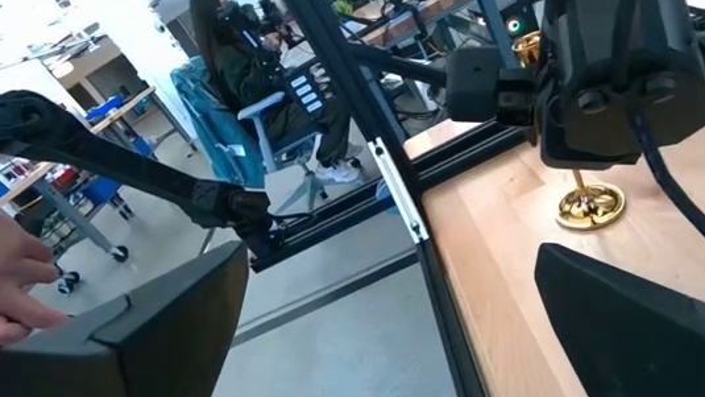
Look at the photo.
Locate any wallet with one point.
not in this picture
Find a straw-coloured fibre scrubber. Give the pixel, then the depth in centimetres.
straw-coloured fibre scrubber not found
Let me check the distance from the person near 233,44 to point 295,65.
31cm
